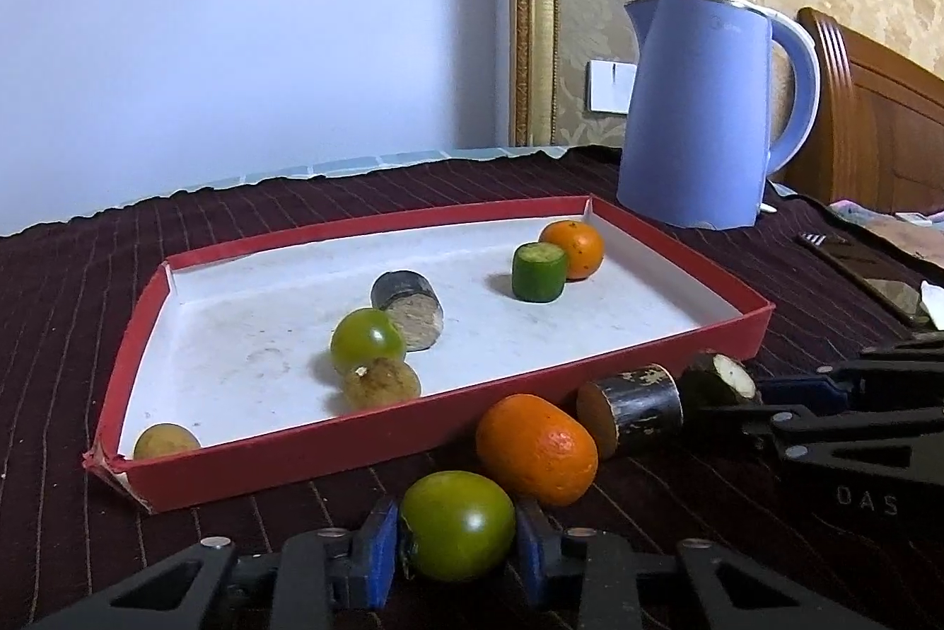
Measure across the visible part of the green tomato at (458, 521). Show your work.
True size ≈ 3.0 cm
Edge pixels: (451, 470), (468, 581)
Size in the image = √((468 − 451)² + (581 − 470)²) = 112 px
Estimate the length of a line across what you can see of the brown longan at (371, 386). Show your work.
True size ≈ 3.1 cm
Edge pixels: (343, 395), (415, 373)
Size in the image = √((415 − 343)² + (395 − 373)²) = 75 px
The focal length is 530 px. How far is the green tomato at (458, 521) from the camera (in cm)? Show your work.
Distance = focal length × true size ÷ size in the image = 530 × 3.0 ÷ 112 = 14.2 cm
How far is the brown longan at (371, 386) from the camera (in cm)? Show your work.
Distance = focal length × true size ÷ size in the image = 530 × 3.1 ÷ 75 = 21.9 cm
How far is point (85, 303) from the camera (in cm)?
32.9
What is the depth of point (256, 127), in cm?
80.0
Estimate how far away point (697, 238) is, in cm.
40.8
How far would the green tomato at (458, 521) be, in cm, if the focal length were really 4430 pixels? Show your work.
Distance = focal length × true size ÷ size in the image = 4430 × 3.0 ÷ 112 = 118.7 cm
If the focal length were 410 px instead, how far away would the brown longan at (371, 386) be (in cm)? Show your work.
Distance = focal length × true size ÷ size in the image = 410 × 3.1 ÷ 75 = 16.9 cm
